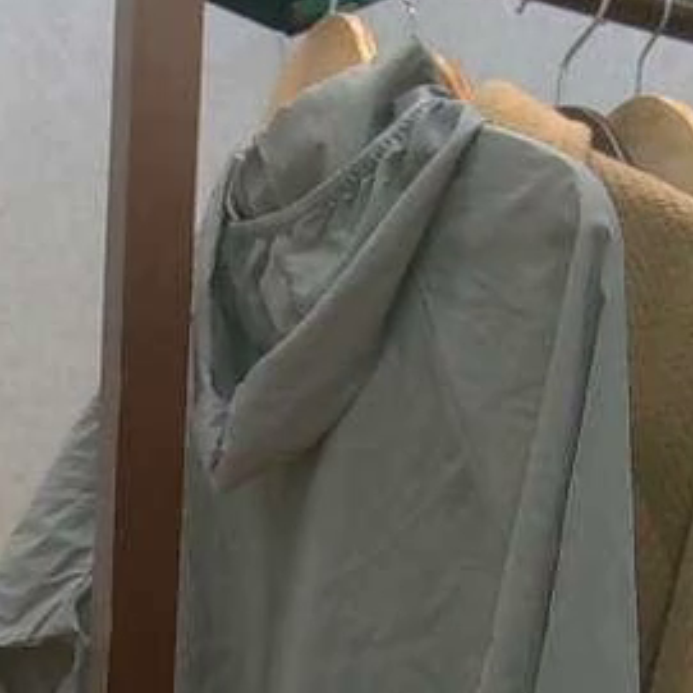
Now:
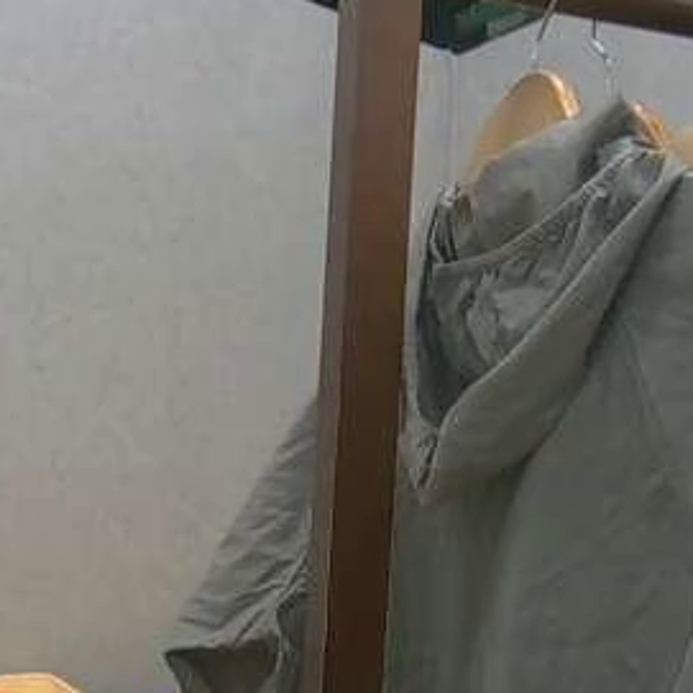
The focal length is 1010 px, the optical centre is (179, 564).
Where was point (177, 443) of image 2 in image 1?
[5, 426]
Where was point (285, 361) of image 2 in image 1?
hidden
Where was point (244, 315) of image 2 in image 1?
[74, 293]
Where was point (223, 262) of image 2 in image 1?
[51, 237]
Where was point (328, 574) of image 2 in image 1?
[113, 570]
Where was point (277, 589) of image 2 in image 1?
[75, 579]
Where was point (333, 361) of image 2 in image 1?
[115, 332]
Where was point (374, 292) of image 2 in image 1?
[159, 255]
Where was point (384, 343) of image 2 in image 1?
[171, 313]
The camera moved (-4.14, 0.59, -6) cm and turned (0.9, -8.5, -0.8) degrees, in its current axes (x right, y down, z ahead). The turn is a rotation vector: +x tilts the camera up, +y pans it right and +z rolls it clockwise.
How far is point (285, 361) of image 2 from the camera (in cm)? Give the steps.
Match in image 1: hidden, so can't triangulate
Depth ≈ 235.9 cm
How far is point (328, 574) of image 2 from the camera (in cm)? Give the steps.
Match in image 1: (113, 570)
Lens distortion: small
Corrected for the turn = (113, 570) rotated by (-0.9, 8.5, 0.8) degrees = (263, 586)
Shift in x = 263 - 328 = -65 px
Pixels from centre = 263 - 179 = 84 px
Depth = (focal length · move right - pixels from centre · move ahead) / shift = (1010 · (-4.14) - 84 · (-6)) / (-65) = (-4181.4 - (-504)) / (-65) = -3677.4 / (-65) = 56.6 cm
